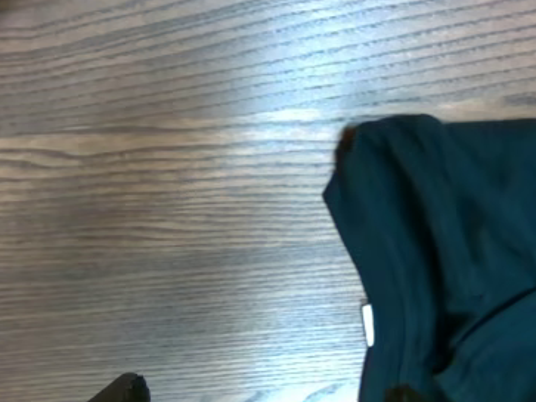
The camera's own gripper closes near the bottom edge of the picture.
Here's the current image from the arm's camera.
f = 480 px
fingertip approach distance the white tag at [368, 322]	163 mm
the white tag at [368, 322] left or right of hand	right
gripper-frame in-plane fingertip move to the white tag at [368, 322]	right 60 mm and down 104 mm
